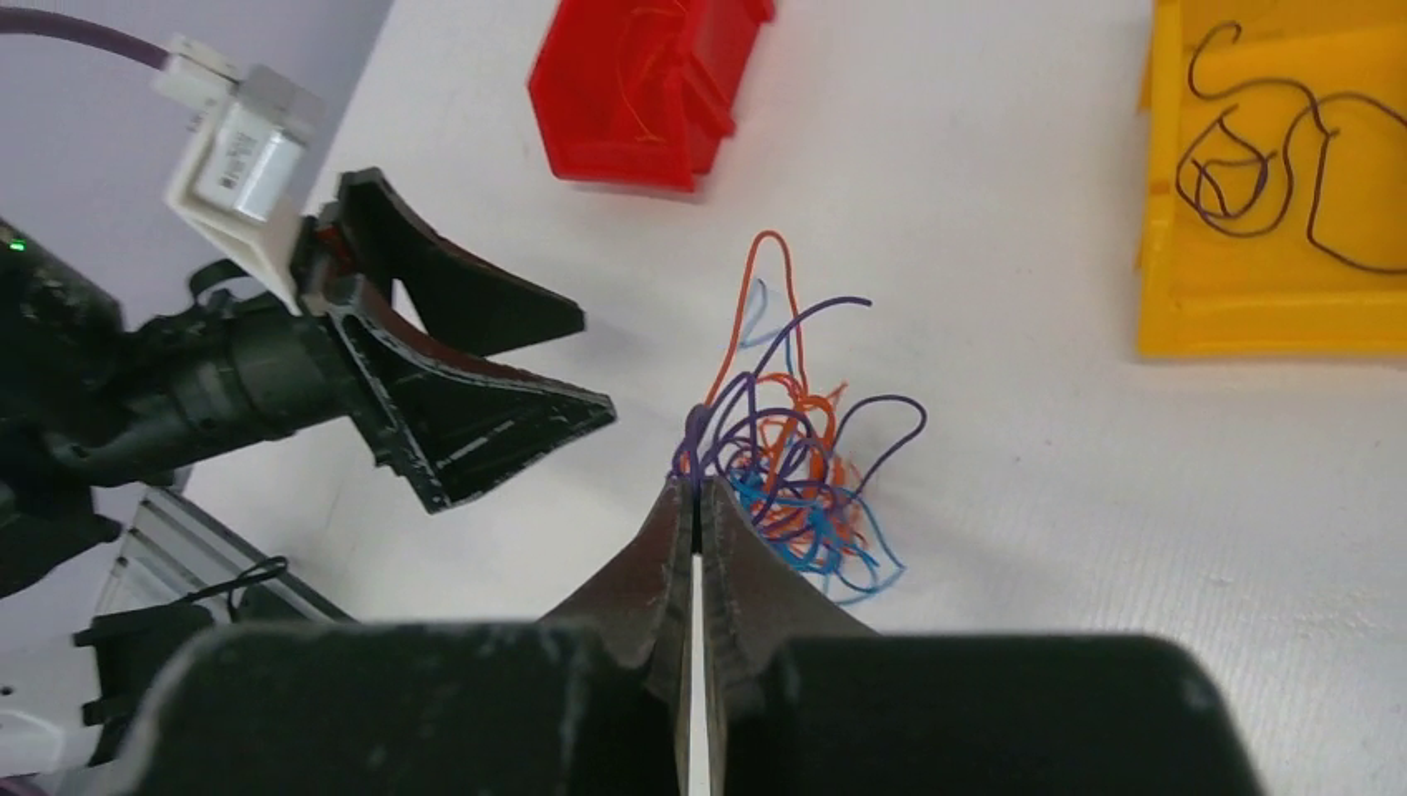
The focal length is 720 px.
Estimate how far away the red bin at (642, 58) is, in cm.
48.0
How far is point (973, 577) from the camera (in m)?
0.357
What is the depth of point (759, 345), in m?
0.441
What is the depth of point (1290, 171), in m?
0.333
